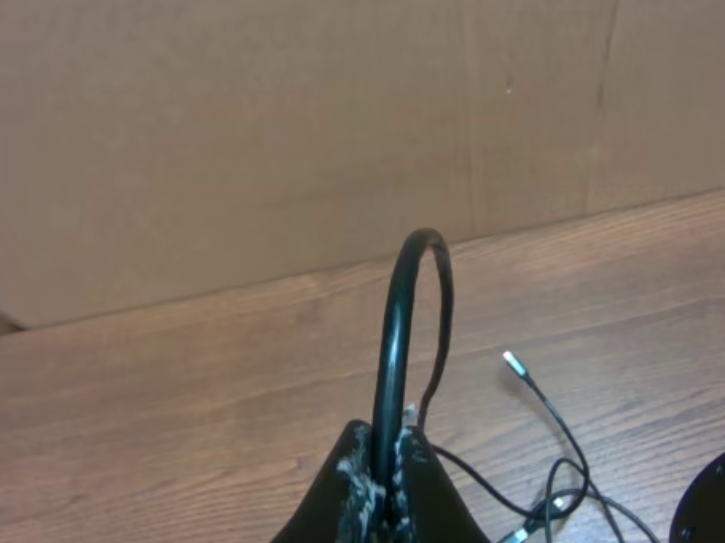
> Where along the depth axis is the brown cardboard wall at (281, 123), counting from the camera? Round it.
Somewhere near 54 cm.
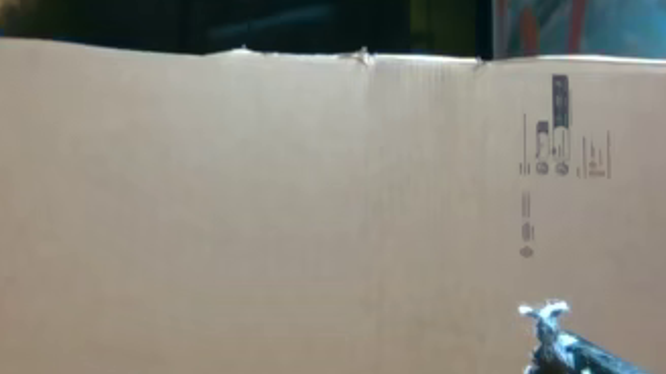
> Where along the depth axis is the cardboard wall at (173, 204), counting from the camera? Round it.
Somewhere near 78 cm.
